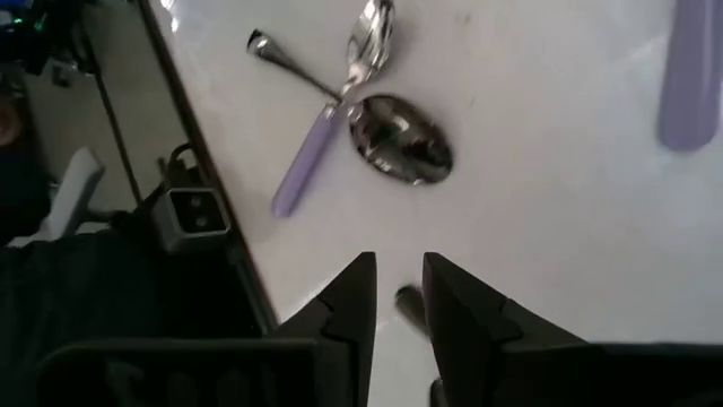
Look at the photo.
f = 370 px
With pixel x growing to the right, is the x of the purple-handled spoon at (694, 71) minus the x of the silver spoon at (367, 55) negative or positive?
positive
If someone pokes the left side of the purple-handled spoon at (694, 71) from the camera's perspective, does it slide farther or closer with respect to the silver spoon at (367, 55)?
farther
